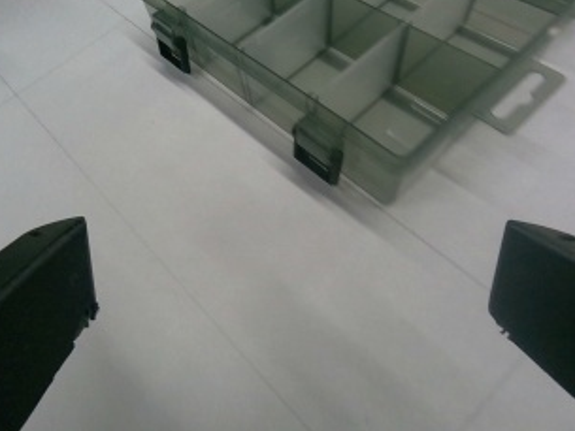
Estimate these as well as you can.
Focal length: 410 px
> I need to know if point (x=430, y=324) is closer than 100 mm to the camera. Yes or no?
no
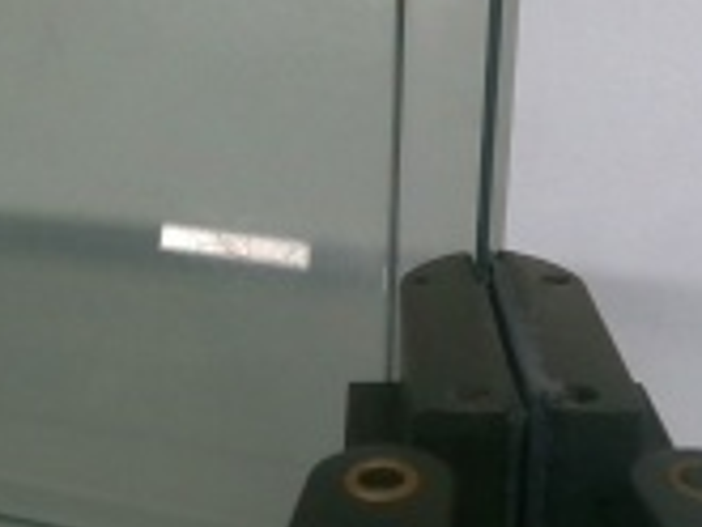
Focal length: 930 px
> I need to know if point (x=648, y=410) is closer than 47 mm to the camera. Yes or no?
no
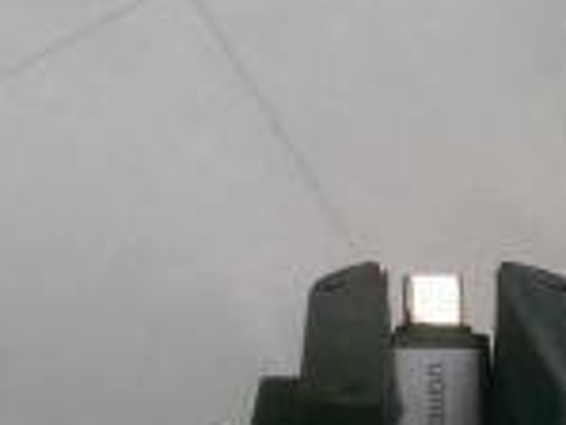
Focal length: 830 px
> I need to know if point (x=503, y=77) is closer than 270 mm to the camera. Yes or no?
yes
